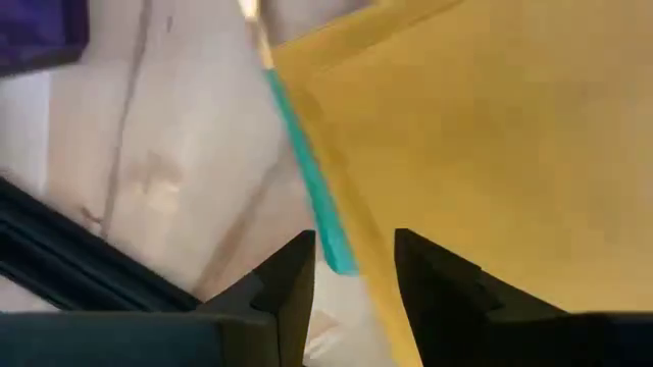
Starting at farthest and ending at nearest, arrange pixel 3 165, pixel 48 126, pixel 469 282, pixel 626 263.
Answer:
pixel 3 165 > pixel 48 126 > pixel 626 263 > pixel 469 282

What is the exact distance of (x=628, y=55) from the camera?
11.5 cm

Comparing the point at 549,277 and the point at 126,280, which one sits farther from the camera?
the point at 126,280

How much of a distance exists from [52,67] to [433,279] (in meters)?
0.20

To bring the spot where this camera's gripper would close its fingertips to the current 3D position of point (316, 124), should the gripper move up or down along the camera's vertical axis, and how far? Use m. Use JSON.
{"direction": "up", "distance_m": 0.047}

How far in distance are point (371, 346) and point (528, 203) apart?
0.428 ft

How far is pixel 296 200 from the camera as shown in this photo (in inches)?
6.95

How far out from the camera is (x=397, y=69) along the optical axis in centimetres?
13.4

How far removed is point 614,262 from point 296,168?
0.15m

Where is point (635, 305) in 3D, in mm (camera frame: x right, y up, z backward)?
(140, -54, -150)

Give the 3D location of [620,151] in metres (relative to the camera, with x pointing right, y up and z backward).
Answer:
(0.114, 0.014, -0.128)

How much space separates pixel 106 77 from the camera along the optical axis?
6.80 inches

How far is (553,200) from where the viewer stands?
0.14 metres

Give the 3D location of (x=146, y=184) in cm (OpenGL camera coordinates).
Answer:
(-11.0, 0.2, -19.8)

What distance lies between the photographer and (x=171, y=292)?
23.1 cm

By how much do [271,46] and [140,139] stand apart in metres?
0.10

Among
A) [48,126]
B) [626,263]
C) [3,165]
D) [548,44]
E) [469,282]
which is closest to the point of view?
[469,282]

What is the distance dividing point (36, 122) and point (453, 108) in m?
0.24

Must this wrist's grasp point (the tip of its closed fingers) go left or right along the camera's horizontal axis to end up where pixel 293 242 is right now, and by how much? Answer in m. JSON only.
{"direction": "left", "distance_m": 0.020}

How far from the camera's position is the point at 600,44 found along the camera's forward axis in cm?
11.5

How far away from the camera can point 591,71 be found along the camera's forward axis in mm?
119

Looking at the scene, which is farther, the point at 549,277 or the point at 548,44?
the point at 549,277

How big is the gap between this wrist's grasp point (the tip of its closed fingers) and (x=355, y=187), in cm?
5.2

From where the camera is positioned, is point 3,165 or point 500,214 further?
point 3,165

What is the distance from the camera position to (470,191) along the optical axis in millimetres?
146

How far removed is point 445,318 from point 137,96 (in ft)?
0.59

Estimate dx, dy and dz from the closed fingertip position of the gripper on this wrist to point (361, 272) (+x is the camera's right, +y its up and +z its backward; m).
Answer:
(0.008, -0.028, -0.073)
